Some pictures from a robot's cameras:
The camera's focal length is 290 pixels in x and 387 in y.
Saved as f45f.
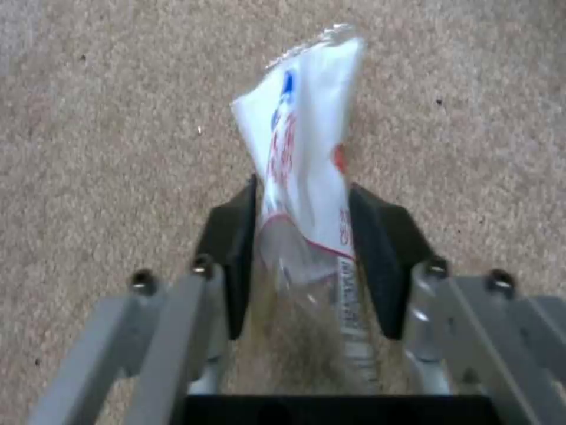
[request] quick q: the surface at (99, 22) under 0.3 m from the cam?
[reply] yes
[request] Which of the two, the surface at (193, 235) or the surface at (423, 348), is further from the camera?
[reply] the surface at (193, 235)
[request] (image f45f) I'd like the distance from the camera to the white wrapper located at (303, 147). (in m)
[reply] ~0.126 m
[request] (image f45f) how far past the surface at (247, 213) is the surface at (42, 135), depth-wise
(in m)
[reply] ~0.041 m
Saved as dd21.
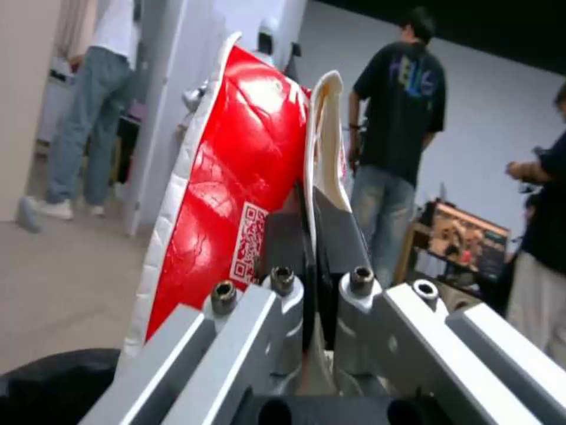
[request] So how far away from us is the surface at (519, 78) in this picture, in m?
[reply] ~3.634 m
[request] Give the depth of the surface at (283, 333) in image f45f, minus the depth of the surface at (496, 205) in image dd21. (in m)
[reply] -3.540 m
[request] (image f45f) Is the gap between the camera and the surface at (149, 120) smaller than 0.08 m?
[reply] no
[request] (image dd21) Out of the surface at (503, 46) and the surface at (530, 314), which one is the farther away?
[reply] the surface at (503, 46)
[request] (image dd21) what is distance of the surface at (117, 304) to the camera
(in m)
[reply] ~1.104 m
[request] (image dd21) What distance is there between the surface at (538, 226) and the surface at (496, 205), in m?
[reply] ~2.645 m
